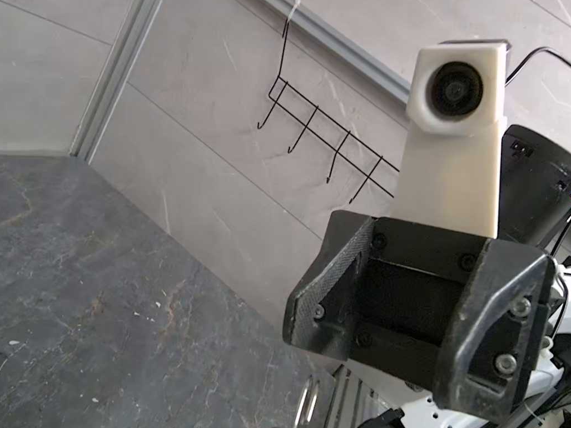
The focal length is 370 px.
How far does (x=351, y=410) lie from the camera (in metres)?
0.653

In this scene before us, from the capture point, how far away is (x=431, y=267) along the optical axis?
16.6 centimetres

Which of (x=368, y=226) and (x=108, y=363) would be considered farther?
(x=108, y=363)

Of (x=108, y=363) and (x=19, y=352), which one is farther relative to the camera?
(x=108, y=363)

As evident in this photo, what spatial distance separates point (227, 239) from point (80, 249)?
11.82 inches

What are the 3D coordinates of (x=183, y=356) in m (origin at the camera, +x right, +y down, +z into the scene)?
(-0.147, 0.192, 0.530)

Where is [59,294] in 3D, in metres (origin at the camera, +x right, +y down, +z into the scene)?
(-0.297, 0.100, 0.490)

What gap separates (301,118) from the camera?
74.0 cm

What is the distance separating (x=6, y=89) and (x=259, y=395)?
0.634 m

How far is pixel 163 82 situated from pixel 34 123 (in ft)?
0.844

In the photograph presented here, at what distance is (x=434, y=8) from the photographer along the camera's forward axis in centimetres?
65.3

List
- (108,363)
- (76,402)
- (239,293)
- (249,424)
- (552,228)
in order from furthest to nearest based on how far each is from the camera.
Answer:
(239,293) → (249,424) → (108,363) → (76,402) → (552,228)

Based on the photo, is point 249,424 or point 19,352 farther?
point 249,424

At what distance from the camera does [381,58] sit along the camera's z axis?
0.685m

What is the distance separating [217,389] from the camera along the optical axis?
20.21 inches

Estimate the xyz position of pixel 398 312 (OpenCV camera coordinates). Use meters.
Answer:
(0.054, 0.044, 0.173)

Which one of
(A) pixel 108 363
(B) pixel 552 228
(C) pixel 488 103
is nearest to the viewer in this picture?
(C) pixel 488 103

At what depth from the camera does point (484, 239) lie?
0.153 meters

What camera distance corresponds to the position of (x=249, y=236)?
80.2 centimetres

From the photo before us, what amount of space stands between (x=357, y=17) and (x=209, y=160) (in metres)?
0.385

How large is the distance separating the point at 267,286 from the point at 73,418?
0.466 m

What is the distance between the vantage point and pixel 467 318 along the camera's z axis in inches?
4.58

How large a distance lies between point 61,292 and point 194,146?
40.8 cm
